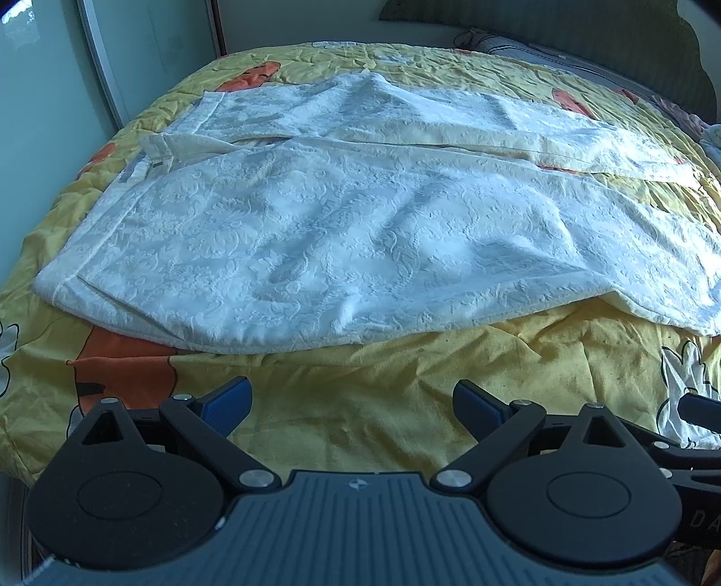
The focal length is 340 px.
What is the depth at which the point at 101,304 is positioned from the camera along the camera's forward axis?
186 millimetres

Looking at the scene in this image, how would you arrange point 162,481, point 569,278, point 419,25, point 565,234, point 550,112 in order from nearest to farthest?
point 162,481 < point 569,278 < point 565,234 < point 550,112 < point 419,25

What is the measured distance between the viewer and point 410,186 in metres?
0.250

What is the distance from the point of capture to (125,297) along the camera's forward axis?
7.47 inches

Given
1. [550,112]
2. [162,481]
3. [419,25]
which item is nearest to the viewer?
[162,481]

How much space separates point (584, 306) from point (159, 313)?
0.920 feet

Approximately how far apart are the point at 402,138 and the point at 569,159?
0.695 feet

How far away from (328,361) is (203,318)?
7.8 cm

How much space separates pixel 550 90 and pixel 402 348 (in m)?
0.653

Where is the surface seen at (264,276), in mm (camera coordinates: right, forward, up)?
(-57, 203, 15)

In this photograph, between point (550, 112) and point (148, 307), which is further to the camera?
point (550, 112)

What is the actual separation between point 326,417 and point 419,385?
5.0 cm

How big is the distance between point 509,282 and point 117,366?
0.251 m

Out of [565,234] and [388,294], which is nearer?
[388,294]

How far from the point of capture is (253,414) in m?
0.162

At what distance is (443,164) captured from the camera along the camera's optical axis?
28.1 cm

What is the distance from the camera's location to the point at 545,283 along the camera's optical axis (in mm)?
184

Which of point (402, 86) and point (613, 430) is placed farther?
point (402, 86)

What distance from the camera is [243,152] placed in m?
0.258

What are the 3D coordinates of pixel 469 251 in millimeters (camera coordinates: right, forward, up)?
(78, 221, 34)

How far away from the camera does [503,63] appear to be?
0.583 m

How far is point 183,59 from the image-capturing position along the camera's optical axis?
940 mm

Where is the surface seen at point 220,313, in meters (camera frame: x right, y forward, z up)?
(-0.079, 0.185, -0.007)
